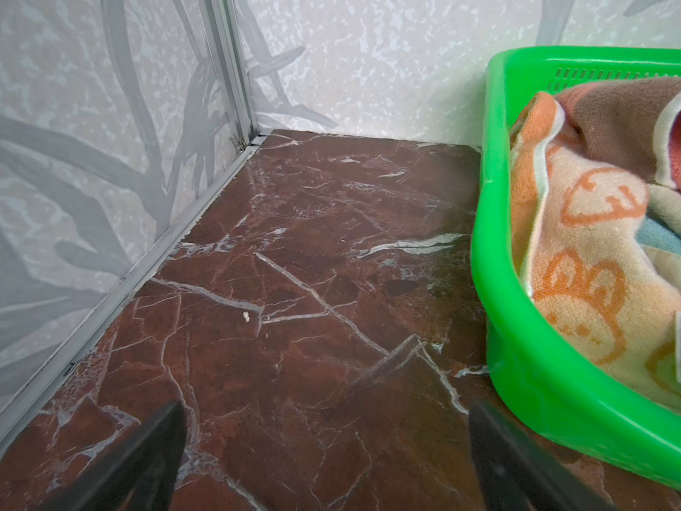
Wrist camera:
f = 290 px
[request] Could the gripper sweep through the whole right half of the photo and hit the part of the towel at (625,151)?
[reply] yes
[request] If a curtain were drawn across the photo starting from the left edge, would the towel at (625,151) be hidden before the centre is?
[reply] no
